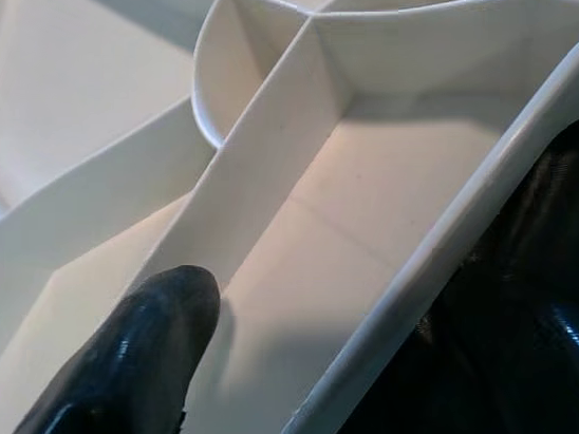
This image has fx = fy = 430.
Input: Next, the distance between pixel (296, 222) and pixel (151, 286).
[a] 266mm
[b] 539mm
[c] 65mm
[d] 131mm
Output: [c]
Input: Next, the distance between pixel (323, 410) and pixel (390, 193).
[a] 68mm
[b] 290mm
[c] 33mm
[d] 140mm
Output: [a]
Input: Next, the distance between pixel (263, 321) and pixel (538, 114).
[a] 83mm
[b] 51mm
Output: [a]
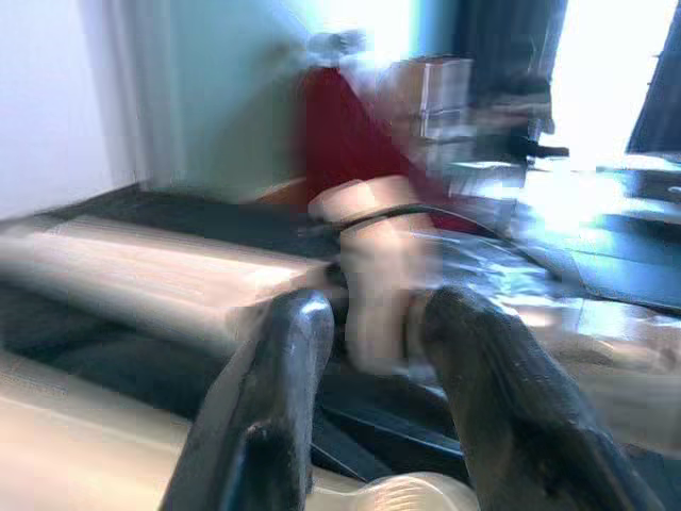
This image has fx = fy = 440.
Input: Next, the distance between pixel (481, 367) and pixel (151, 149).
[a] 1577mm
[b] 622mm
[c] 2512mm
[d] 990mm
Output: [d]
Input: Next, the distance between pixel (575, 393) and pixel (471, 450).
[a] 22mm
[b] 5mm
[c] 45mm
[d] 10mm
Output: [a]
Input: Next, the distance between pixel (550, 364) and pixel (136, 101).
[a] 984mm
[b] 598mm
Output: [a]
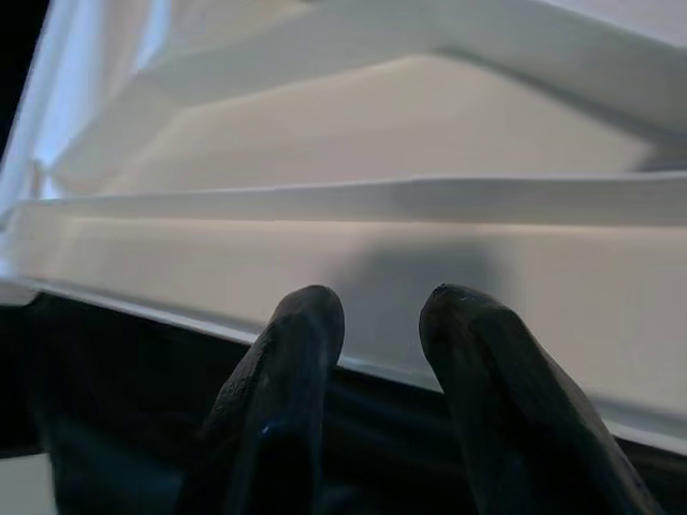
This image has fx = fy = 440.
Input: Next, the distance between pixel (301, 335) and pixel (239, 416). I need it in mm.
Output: 19mm.
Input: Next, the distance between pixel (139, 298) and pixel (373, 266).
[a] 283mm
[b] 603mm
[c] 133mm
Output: [c]
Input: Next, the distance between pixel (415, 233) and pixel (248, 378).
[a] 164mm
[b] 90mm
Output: [b]
